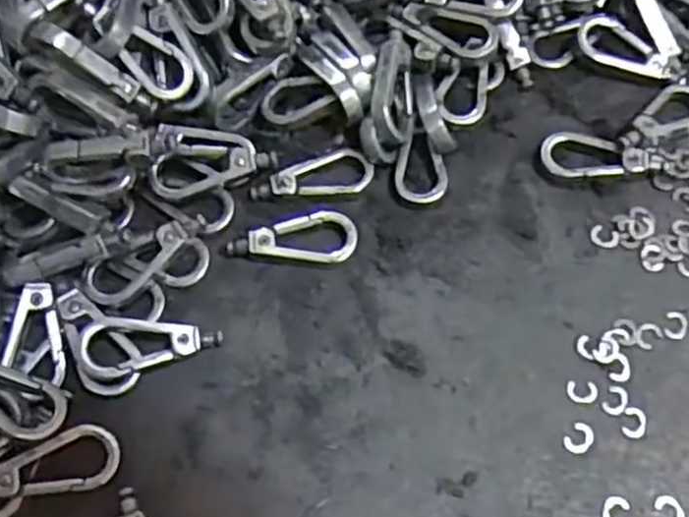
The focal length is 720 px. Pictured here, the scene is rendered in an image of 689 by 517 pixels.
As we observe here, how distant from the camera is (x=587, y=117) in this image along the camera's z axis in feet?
0.75

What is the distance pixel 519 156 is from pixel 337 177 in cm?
5.7

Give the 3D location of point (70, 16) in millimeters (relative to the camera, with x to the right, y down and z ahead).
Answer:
(-79, -70, 211)

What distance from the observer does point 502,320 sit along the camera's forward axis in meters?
0.20

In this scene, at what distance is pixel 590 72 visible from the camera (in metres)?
0.23

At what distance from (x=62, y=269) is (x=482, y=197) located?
4.78 inches

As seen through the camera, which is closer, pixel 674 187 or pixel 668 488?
pixel 668 488

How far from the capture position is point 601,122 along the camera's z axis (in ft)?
0.74

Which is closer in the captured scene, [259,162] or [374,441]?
[374,441]

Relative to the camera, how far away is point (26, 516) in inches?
7.31

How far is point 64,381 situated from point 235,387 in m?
0.04

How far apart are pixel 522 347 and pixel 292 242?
0.236 ft

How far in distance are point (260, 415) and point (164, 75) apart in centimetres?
10.6

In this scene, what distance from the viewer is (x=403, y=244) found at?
21.3 centimetres

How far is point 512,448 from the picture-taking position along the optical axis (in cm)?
18.8

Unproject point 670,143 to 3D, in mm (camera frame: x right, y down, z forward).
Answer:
(101, -36, 223)

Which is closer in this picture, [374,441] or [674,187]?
[374,441]

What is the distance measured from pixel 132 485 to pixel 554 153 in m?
0.15

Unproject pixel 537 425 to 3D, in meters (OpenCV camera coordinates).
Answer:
(0.051, 0.044, 0.191)

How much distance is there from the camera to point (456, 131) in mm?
224

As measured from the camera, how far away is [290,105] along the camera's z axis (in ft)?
0.74
